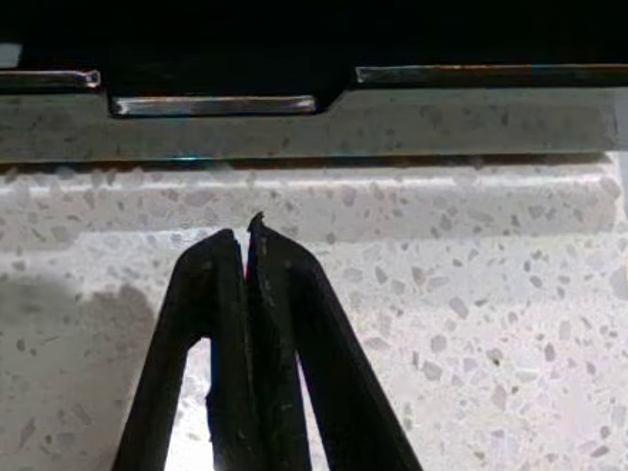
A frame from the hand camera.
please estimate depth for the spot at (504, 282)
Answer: about 9.0 inches
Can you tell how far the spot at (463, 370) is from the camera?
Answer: about 8.7 inches
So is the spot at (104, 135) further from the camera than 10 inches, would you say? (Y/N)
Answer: N
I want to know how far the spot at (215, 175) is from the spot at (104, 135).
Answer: about 1.6 inches
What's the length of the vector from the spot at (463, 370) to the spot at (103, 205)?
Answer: about 3.6 inches
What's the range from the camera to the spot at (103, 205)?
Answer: about 8.2 inches
